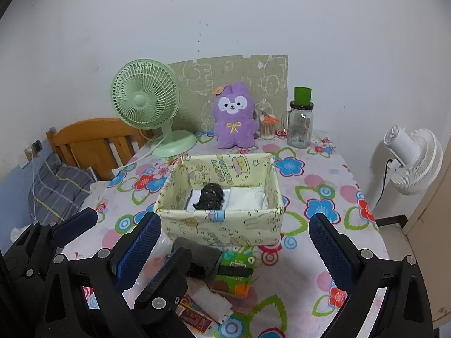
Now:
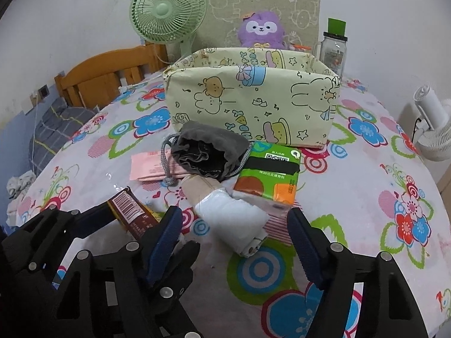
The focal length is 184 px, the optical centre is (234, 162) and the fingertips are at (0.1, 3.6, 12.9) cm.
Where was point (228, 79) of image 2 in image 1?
[200, 219]
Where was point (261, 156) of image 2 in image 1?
[227, 264]
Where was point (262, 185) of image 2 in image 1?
[228, 286]
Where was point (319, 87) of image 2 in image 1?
[265, 218]
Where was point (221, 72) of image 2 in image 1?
[195, 215]
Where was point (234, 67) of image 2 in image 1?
[203, 211]
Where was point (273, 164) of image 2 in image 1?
[235, 270]
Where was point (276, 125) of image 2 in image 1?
[238, 239]
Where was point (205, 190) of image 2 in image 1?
[195, 287]
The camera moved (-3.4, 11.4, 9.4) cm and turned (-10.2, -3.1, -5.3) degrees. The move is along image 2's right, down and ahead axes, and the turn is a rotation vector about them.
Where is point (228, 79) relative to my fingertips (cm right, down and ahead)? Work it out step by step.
Same point in image 1: (200, 219)
Lens distortion: too large to triangulate
Depth ≈ 17.0 cm
Right of the camera ≈ -0.6 cm
Down from the camera ≈ -8.3 cm
Offset = (right, down, depth) - fingertips = (-0.6, -8.3, 17.0) - (0.1, 3.6, 12.9) = (-0.7, -11.9, 4.1) cm
Between the fingers? no
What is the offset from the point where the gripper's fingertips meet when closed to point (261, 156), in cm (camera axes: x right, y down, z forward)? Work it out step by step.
Same point in image 1: (227, 264)
Lens distortion: too large to triangulate
Depth ≈ 17.9 cm
Right of the camera = (x - centre x) * depth / focal length = (261 - 234) * 17.9 / 184 = 2.6 cm
Down from the camera = (y - centre y) * depth / focal length = (156 - 162) * 17.9 / 184 = -0.6 cm
Offset = (right, down, depth) - fingertips = (2.6, -0.6, 17.9) - (0.1, 3.6, 12.9) = (2.5, -4.2, 5.0) cm
Between the fingers? no
